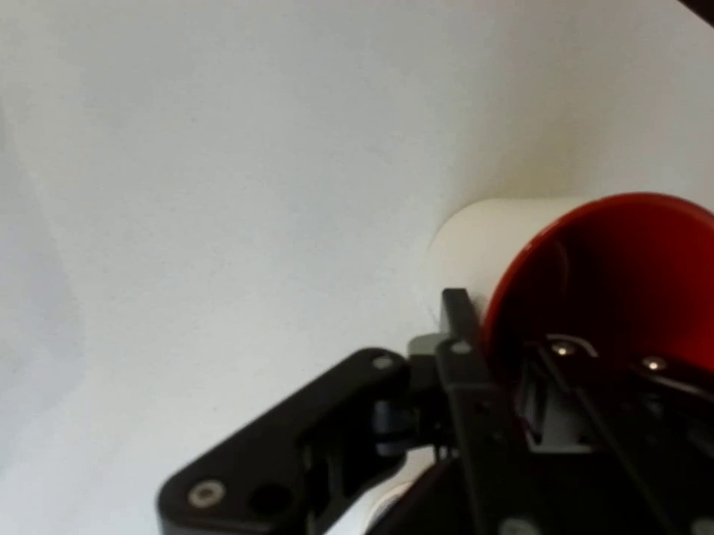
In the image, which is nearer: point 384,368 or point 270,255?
point 384,368

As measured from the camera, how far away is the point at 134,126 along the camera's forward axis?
0.756 feet

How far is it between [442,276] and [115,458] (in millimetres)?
173

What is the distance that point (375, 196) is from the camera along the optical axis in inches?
9.63

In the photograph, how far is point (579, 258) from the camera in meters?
0.235

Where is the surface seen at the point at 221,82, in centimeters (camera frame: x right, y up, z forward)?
(-5.6, 7.7, 23.0)

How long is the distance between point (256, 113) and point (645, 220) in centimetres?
15.7

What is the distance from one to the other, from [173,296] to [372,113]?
0.119 m

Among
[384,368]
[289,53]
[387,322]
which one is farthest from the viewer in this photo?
[387,322]

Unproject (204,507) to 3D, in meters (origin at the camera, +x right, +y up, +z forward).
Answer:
(-0.022, -0.036, 0.082)

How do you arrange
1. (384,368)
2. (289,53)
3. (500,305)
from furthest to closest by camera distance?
(289,53)
(500,305)
(384,368)

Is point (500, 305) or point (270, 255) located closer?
point (500, 305)

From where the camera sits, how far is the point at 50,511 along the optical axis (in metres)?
0.258

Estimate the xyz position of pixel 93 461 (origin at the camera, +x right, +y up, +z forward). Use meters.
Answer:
(-0.121, -0.089, 0.256)

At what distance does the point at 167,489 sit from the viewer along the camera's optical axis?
0.086 m

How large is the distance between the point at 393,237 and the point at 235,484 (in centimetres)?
17.3

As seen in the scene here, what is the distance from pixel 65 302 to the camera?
24.1 cm

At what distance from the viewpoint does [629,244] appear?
19.3 cm

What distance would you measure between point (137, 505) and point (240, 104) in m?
0.191

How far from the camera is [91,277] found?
0.788ft

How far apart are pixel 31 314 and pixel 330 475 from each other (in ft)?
0.635

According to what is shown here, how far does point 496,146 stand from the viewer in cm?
24.5
